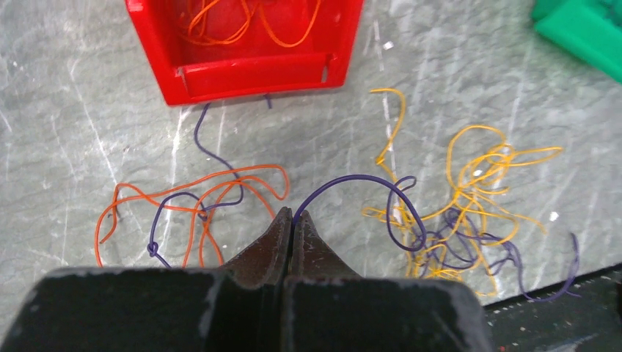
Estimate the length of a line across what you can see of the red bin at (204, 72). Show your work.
Real size: about 11.8 cm
Edge pixels: (146, 52), (350, 52)
Size in the image = 350 - 146 = 204 px
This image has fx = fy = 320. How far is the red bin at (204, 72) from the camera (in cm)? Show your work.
Depth = focal length * real size / size in the image = 320 * 11.8 / 204 = 18.5 cm
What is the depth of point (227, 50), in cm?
22.8
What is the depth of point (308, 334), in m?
0.030
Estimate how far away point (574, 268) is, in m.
0.334
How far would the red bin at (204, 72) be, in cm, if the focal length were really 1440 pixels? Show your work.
Depth = focal length * real size / size in the image = 1440 * 11.8 / 204 = 83.3 cm
